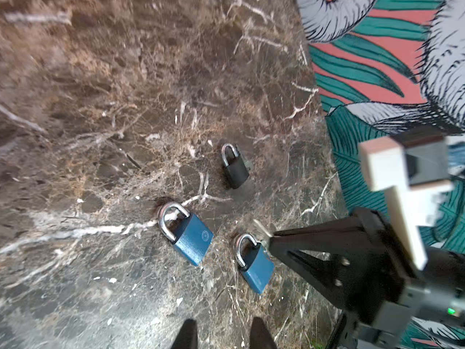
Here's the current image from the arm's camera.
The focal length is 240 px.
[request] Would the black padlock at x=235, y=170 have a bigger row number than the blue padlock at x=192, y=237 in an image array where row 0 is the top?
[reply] no
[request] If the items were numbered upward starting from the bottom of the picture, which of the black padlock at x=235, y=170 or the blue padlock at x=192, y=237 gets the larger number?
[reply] the black padlock
